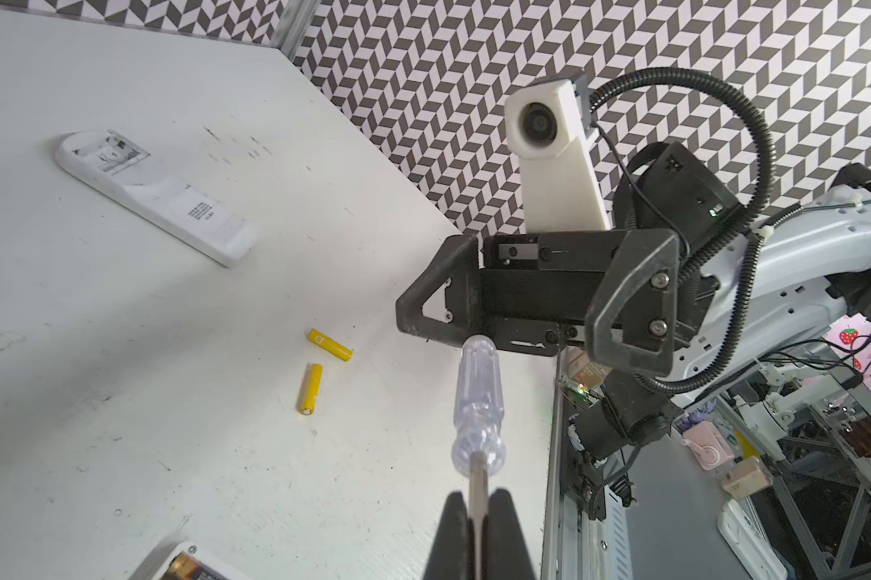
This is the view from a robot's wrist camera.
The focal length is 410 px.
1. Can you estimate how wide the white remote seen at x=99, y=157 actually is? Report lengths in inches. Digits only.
1.8
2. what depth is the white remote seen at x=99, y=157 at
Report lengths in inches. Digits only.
12.9
